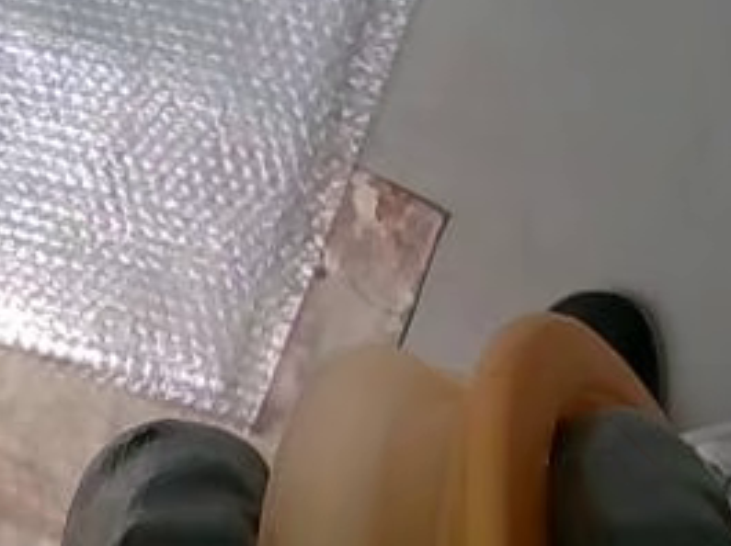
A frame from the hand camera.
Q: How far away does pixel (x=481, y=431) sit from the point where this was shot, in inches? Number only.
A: 3.3
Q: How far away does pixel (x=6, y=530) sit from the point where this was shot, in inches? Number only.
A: 25.6
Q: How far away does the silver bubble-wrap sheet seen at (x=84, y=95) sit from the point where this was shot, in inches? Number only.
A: 24.4
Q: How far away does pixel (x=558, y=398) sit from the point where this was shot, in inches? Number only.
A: 3.6
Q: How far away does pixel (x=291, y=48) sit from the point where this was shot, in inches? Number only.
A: 24.2
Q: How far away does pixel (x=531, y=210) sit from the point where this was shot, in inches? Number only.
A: 24.3
